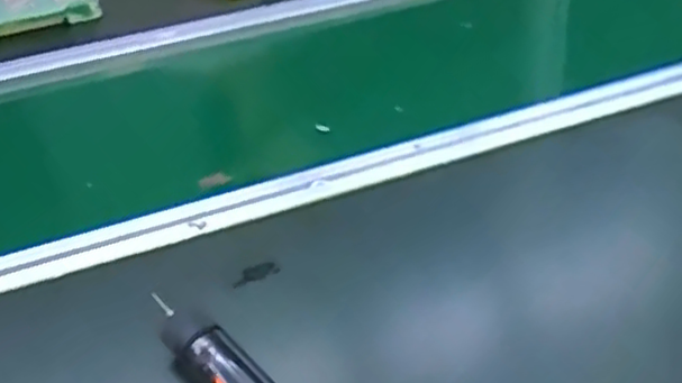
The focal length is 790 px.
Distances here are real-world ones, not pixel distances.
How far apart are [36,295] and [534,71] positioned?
0.823 meters

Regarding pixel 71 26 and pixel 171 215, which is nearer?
pixel 171 215

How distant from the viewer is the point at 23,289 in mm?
633

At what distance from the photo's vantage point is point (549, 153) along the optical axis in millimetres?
1016

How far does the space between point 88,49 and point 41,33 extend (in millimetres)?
95

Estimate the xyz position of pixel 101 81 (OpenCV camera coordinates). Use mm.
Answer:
(-293, -135, 976)

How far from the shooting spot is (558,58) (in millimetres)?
1190

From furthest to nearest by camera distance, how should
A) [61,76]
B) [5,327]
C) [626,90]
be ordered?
[61,76], [626,90], [5,327]

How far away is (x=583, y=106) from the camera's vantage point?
780 mm

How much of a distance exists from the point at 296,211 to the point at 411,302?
51.2 cm

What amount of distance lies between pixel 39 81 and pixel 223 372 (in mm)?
541

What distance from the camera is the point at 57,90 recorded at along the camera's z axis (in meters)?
0.948

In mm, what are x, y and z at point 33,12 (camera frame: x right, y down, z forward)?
(-380, -221, 983)

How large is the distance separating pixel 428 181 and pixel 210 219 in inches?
8.44

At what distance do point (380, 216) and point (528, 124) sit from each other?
173 millimetres

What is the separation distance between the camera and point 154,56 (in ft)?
3.235

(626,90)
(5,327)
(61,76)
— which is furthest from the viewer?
(61,76)

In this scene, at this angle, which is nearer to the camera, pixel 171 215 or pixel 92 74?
pixel 171 215

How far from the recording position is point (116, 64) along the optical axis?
3.177ft

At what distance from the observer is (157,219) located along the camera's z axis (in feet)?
2.208

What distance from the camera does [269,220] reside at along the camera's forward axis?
0.688m

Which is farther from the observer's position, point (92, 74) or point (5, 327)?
point (92, 74)

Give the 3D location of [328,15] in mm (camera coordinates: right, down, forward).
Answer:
(-16, -232, 1037)
